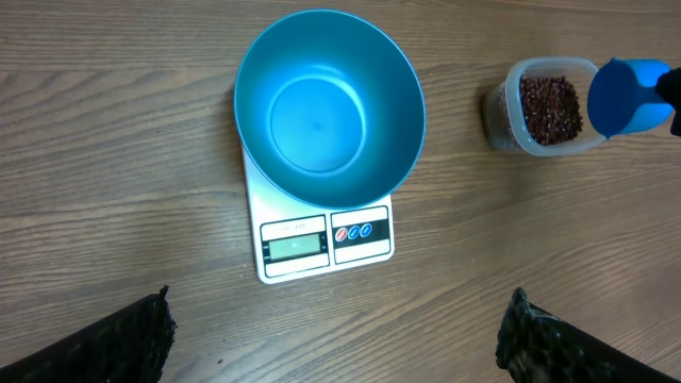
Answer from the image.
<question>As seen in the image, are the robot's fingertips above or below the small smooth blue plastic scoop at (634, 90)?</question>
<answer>Below</answer>
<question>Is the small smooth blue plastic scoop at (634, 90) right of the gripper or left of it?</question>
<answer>Right</answer>
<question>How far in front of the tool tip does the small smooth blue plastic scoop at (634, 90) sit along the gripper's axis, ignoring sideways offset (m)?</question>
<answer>0.300 m</answer>
